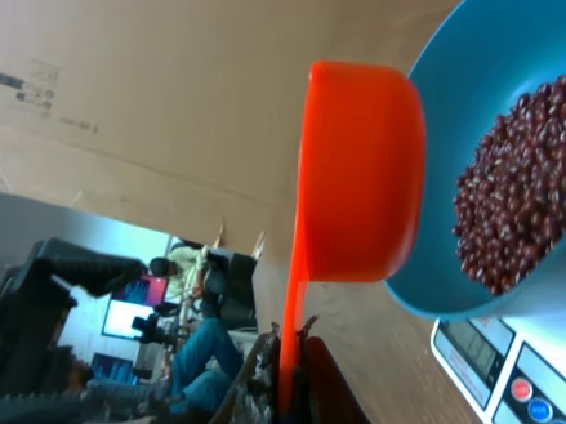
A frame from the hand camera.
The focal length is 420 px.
Query: Measure the spot at pixel (546,115) to the spot at pixel (520,334), straight line.
Options: 12 cm | 4 cm | 20 cm | 7 cm
Result: 12 cm
Query: how far apart the spot at pixel (106,129) and the spot at pixel (343,112)
Options: 328 cm | 177 cm | 607 cm | 96 cm
Result: 96 cm
Query: distance from camera to the spot at pixel (343,112)?
Options: 6 cm | 9 cm
Result: 9 cm
Query: How far does the spot at pixel (383,8) sit from the spot at pixel (410,132)?
Options: 114 cm | 340 cm | 66 cm | 197 cm
Result: 66 cm
